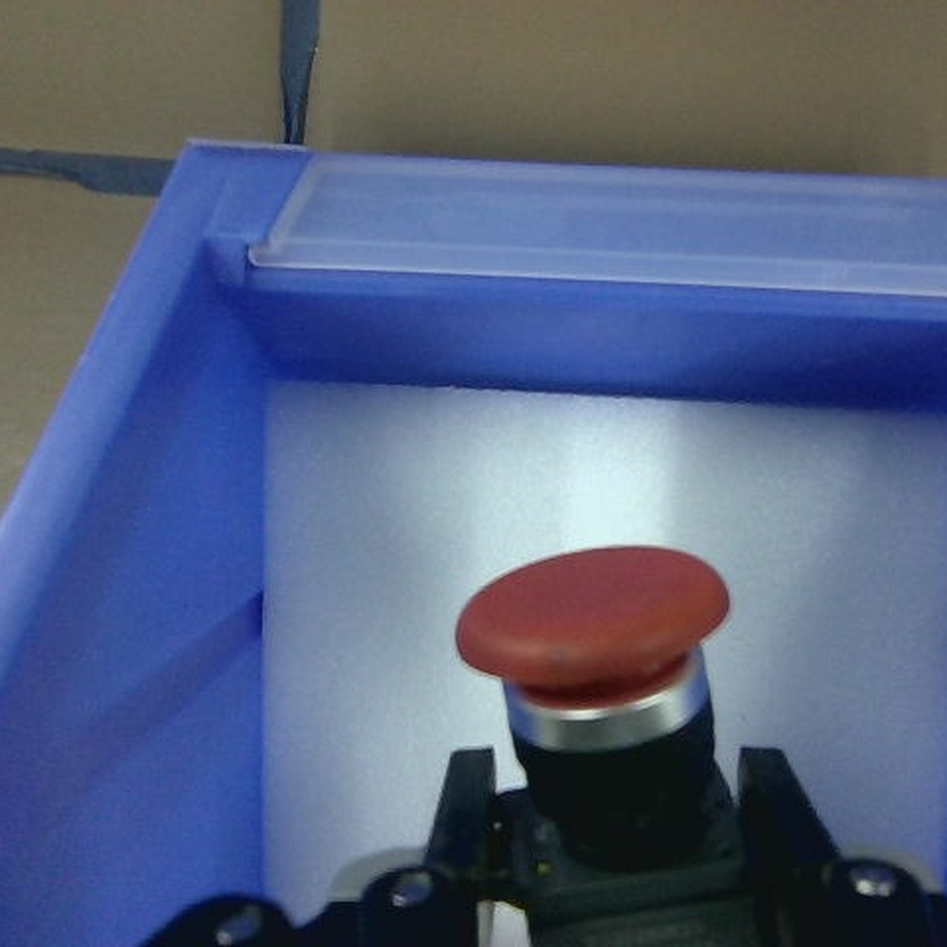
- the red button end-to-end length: 0.041m
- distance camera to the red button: 0.130m
